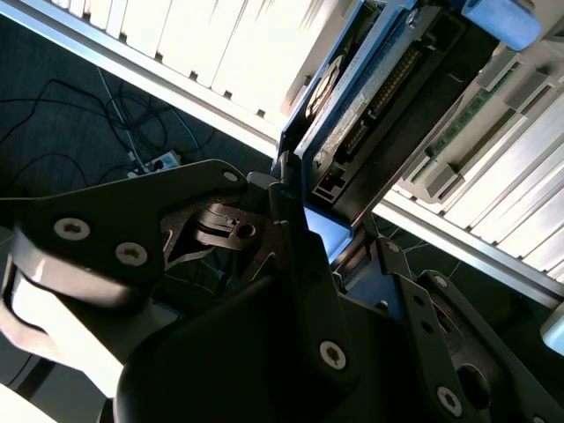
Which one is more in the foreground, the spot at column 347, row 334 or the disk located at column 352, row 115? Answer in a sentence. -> That would be the spot at column 347, row 334.
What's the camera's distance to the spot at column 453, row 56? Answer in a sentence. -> That's 105 mm.
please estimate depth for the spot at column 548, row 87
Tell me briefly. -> Estimated at 304 mm.
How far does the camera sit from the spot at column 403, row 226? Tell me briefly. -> Estimated at 423 mm.
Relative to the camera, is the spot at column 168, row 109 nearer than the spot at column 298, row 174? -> No.
